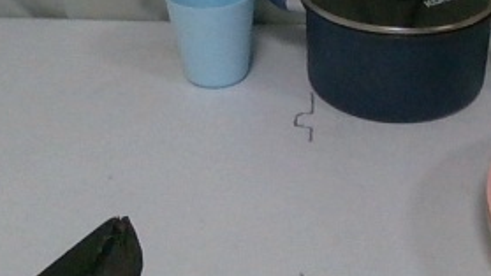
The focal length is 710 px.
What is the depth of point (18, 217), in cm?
48.0
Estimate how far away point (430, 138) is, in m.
0.56
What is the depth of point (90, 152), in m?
0.54
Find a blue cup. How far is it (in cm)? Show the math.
Position in the image: (208, 4)
Opposite edges: (175, 29), (250, 29)
Span in pixels = 250 - 175 = 75 px
Physical span ≈ 6.3 cm
Depth = focal length * physical span / span in pixels = 710 * 6.3 / 75 = 59.6 cm
